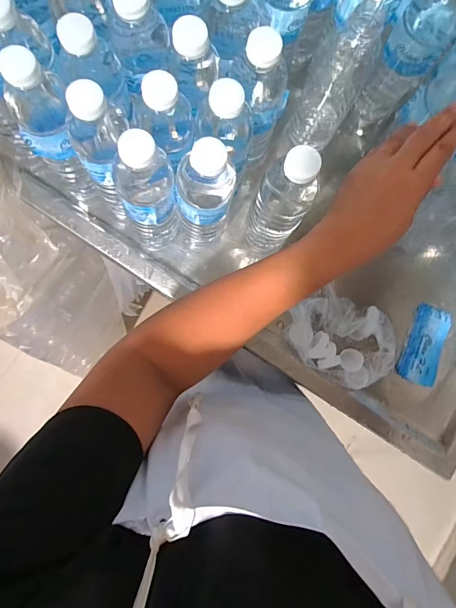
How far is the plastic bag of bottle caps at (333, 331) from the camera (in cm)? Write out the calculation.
Endpoints: (289, 311), (393, 368)
Physical size ≈ 16.2 cm
Apparent size = √((393 − 289)² + (368 − 311)²) = 119 px
Focal length ≈ 360 px
Distance = focal length × physical size / apparent size = 360 × 16.2 / 119 = 49.0 cm
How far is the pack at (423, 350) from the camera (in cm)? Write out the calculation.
Endpoints: (439, 308), (412, 383)
Physical size ≈ 11.2 cm
Apparent size = √((439 − 412)² + (383 − 308)²) = 80 px
Distance = focal length × physical size / apparent size = 360 × 11.2 / 80 = 50.4 cm
